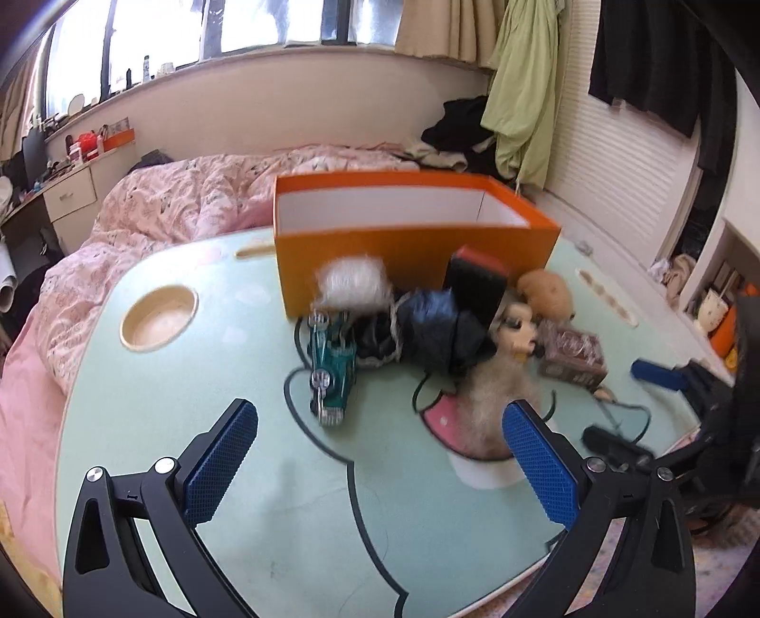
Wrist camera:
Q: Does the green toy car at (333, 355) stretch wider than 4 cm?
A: nope
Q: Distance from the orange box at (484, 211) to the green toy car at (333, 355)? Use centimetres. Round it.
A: 26 cm
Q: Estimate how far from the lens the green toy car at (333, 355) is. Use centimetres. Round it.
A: 15 cm
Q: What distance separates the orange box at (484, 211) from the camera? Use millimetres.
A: 308 mm
